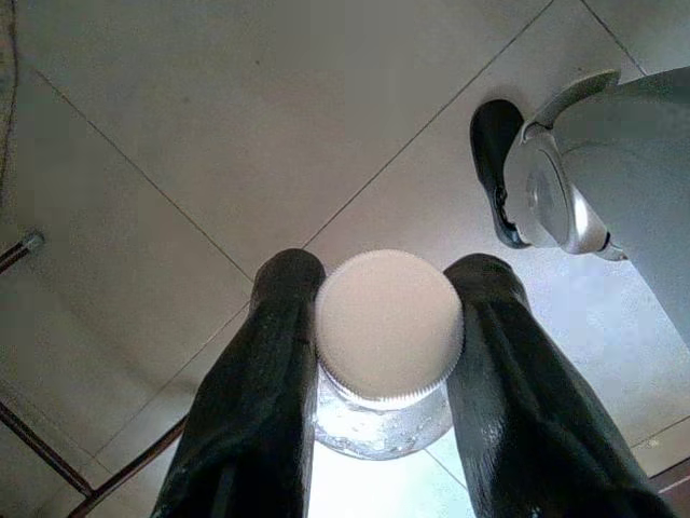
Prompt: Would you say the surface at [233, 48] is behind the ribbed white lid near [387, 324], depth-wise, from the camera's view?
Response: yep

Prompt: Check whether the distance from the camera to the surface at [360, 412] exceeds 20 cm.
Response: nope

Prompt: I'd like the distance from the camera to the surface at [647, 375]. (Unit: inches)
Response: approx. 25.6 in

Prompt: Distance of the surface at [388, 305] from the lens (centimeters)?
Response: approx. 8.0 cm

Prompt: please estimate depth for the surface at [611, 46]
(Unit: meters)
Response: approx. 0.521 m

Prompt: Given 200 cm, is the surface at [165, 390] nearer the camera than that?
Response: yep

